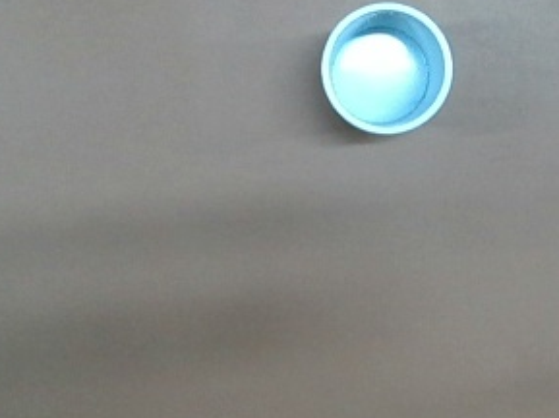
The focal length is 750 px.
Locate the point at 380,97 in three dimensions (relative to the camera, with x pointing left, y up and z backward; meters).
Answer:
(-0.080, 0.089, -0.589)

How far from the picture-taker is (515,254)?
24.09 inches

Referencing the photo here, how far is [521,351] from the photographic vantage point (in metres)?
0.624

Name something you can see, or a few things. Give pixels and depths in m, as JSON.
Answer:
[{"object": "blue cup", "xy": [327, 72], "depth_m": 0.513}]

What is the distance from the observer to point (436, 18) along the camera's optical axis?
588 millimetres

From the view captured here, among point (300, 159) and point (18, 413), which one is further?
point (18, 413)

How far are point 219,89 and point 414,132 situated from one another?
16.3 centimetres

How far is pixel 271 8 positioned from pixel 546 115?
239 millimetres

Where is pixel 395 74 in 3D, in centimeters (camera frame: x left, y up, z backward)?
(-9.2, 10.7, -58.5)

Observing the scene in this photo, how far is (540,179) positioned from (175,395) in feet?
1.180

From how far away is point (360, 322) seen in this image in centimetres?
63.3

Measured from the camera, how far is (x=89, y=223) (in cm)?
64.1

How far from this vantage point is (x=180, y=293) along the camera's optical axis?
0.643 m

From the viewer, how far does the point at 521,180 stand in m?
0.602

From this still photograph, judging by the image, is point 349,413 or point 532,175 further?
point 349,413

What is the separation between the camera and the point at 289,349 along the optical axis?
0.643 meters

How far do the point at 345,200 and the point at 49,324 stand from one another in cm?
27.3

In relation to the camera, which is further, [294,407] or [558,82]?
[294,407]
